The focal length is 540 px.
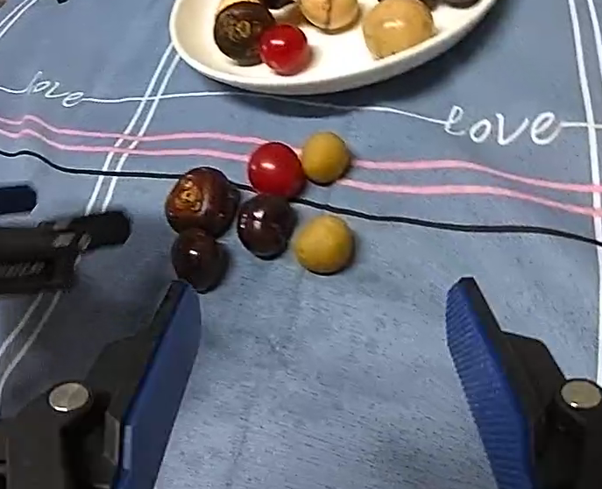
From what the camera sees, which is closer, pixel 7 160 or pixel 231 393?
pixel 231 393

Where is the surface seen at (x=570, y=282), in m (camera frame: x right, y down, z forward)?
(0.117, 0.020, 0.216)

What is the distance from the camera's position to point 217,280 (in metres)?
0.285

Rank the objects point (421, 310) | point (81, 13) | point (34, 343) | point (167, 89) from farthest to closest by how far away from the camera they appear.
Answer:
point (81, 13), point (167, 89), point (34, 343), point (421, 310)

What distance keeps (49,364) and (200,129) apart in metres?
0.181

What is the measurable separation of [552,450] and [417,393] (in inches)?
5.90

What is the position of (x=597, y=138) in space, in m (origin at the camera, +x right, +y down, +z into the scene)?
(0.155, -0.051, 0.248)

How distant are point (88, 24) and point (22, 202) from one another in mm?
277

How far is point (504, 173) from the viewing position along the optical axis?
0.850 ft

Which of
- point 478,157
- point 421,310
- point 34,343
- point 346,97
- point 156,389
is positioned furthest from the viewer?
point 346,97

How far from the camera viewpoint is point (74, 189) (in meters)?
0.358

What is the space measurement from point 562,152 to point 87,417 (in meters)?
0.255

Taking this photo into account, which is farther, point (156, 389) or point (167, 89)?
point (167, 89)

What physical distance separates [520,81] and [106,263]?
271 millimetres

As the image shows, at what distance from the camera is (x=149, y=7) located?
0.452 metres

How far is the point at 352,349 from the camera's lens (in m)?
0.241

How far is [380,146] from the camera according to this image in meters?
0.297

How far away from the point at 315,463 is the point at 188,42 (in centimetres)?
29.4

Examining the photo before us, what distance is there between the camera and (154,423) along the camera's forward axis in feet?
0.292

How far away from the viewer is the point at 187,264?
276 millimetres

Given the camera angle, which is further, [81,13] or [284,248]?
[81,13]

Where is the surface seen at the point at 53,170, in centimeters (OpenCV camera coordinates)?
(-18.8, -5.0, 37.5)

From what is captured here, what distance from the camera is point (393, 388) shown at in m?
0.224
